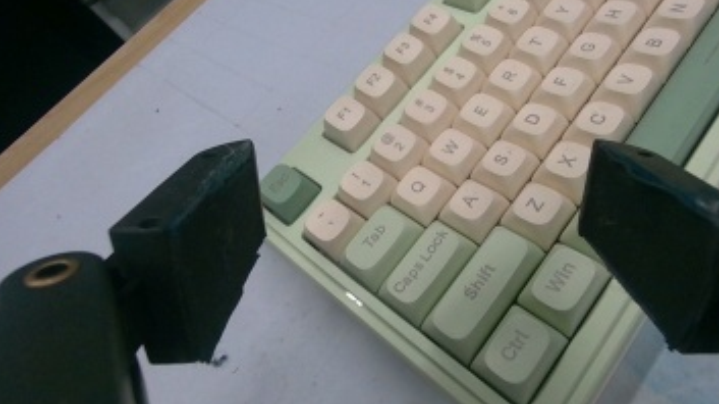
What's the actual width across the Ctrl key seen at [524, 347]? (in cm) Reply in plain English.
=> About 1.7 centimeters across.
